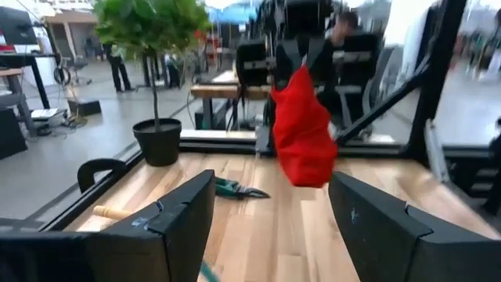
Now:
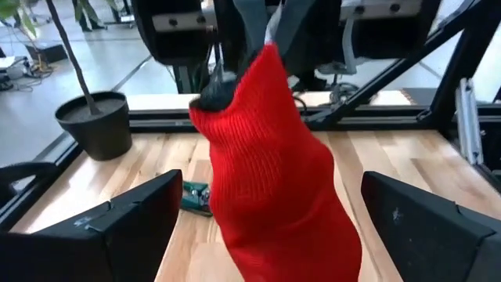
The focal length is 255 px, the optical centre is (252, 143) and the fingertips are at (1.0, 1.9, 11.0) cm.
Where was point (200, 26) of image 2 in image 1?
[266, 66]
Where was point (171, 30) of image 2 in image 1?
[252, 68]
